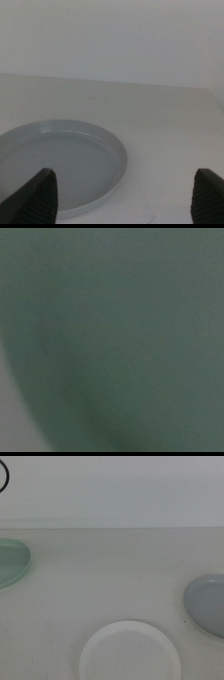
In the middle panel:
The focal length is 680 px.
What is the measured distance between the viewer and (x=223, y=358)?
8.37 inches

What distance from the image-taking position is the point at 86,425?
208mm

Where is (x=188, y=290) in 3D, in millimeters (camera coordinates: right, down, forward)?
(24, -15, 216)

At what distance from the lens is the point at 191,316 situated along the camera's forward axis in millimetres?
215

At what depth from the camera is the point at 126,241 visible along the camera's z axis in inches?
8.62

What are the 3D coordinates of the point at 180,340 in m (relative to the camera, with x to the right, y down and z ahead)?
(0.021, 0.000, 0.214)

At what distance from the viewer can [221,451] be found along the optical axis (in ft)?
0.684

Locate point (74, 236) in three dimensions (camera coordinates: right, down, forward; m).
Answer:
(-0.012, -0.032, 0.219)

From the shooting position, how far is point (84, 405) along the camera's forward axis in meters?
0.209

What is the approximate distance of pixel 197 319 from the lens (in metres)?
0.215

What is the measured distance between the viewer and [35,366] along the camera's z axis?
210 millimetres

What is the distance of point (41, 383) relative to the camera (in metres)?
0.210
